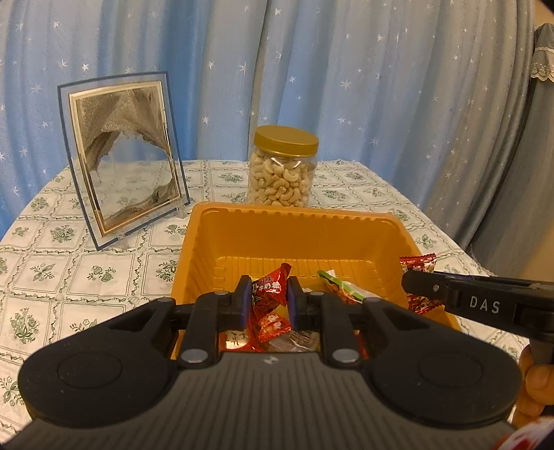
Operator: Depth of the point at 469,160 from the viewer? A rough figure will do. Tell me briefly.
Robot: I'd estimate 928 mm.
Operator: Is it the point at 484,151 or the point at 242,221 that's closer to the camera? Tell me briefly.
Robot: The point at 242,221 is nearer the lens.
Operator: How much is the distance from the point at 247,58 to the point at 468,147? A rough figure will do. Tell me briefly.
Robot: I get 1048 mm.
